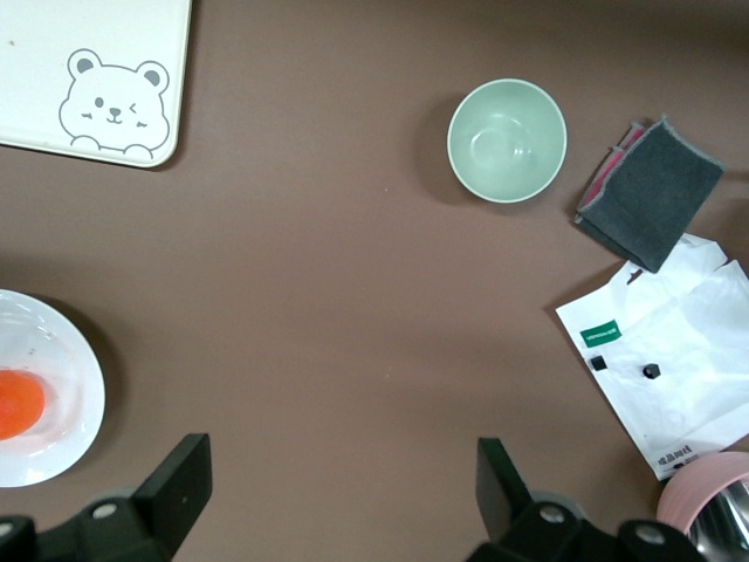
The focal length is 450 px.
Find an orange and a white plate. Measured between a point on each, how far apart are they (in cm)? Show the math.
Orange: at (21, 395), depth ≈ 48.1 cm
White plate: at (40, 342), depth ≈ 51.2 cm
Offset across the image ≈ 5.2 cm
Depth offset = 51.2 - 48.1 = 3.1 cm
Total distance = √(offset across the image² + depth offset²) = √(5.2² + 3.1²) = 6.1 cm
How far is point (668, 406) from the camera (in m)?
0.549
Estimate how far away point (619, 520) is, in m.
0.575
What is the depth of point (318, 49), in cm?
48.3
